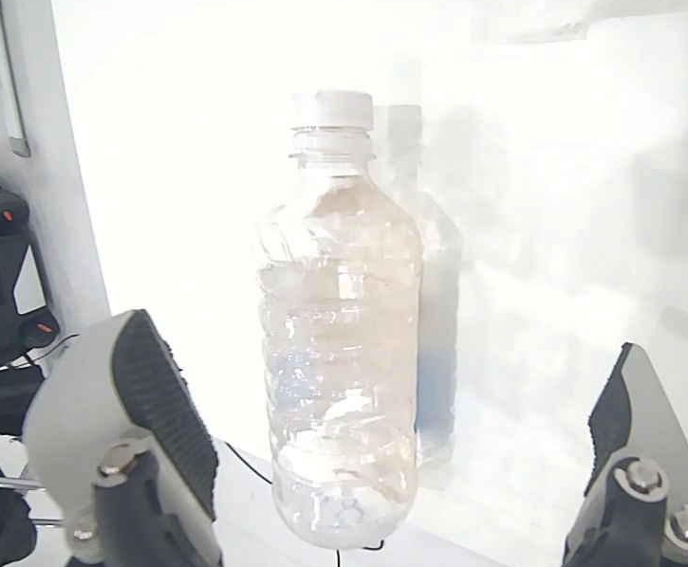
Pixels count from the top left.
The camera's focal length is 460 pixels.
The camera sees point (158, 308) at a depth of 31.8 cm.
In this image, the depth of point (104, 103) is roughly 29.1 cm.
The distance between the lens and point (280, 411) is 18.3 cm.
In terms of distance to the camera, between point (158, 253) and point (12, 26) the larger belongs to point (12, 26).
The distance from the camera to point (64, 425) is 9.3 cm.
